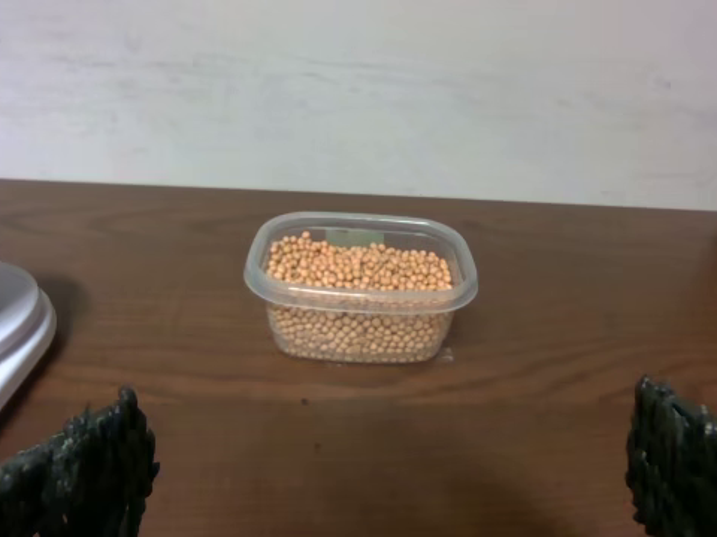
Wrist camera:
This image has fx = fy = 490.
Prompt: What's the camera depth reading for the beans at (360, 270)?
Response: 0.359m

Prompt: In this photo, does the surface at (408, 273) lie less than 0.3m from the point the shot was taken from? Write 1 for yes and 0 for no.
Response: 0

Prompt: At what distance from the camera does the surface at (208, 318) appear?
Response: 0.390m

